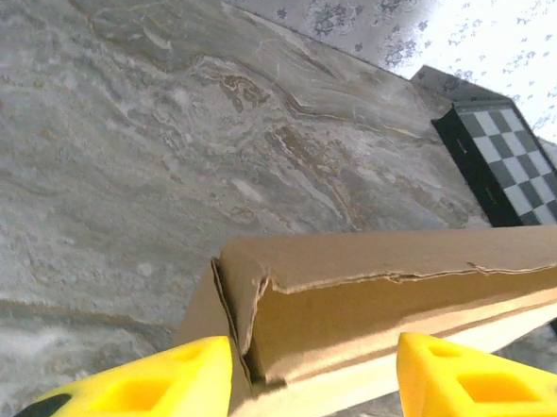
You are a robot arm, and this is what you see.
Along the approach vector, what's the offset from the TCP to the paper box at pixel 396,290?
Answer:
About 6.0 cm along the axis.
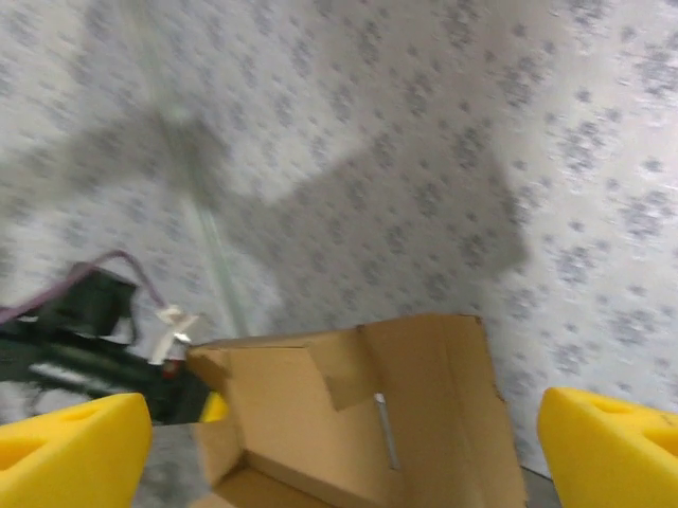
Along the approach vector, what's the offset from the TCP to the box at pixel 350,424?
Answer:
About 16.6 cm along the axis.
